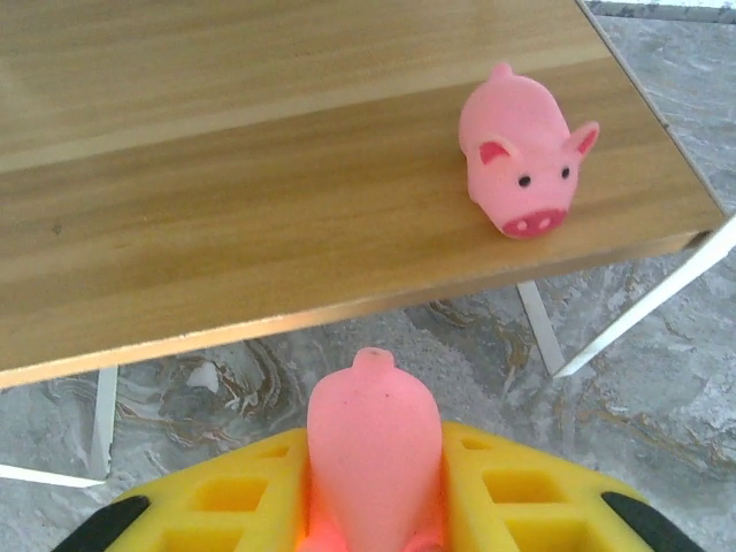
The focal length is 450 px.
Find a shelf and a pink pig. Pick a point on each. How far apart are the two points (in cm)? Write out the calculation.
Shelf: pixel (230, 196), depth ~ 14.9 cm
Pink pig: pixel (370, 437), depth ~ 7.4 cm
Gap in the image plane ~ 7.1 cm
Depth gap = 14.9 - 7.4 = 7.5 cm
Straight-line distance = sqrt(gap in the image plane**2 + depth gap**2) = sqrt(7.1**2 + 7.5**2) = 10.3 cm
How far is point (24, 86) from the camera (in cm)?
18.3
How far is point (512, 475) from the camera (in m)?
0.07
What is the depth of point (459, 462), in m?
0.07
